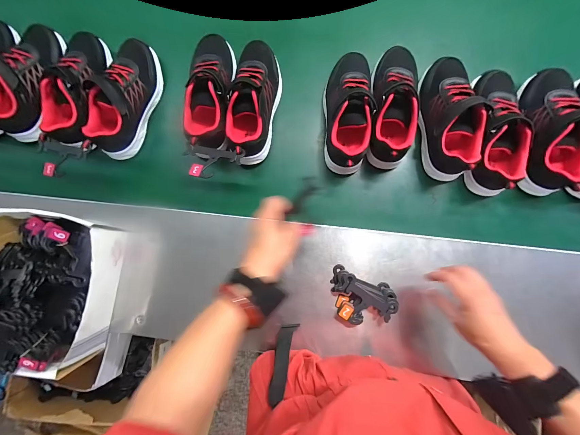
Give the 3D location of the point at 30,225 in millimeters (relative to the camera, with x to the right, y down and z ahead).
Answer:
(-414, 12, 395)

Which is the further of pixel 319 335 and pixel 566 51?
pixel 566 51

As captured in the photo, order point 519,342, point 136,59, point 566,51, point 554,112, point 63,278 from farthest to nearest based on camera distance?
1. point 566,51
2. point 136,59
3. point 554,112
4. point 63,278
5. point 519,342

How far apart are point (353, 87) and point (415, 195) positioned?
0.236 metres

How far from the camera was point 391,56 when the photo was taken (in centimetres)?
46.6

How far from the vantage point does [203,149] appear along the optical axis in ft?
1.407

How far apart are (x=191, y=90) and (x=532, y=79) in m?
0.640

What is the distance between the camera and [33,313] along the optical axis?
35.9cm

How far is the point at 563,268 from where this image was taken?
432 mm

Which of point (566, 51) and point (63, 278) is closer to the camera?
point (63, 278)

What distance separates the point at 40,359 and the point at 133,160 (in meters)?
0.394

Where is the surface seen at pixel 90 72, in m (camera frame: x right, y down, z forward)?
(-0.397, -0.290, 0.493)

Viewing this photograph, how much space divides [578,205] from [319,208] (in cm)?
49.1

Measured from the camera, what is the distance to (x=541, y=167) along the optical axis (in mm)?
434

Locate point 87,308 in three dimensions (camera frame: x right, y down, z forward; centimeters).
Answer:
(-32.0, 14.4, 39.2)

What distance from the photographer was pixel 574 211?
476 mm

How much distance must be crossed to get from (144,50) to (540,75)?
2.518ft

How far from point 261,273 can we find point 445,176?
1.315ft

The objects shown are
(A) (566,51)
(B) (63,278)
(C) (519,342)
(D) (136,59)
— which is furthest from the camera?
(A) (566,51)

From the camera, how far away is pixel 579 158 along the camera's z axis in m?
0.425

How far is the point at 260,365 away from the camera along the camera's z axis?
1.305ft

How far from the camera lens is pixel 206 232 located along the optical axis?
1.704ft
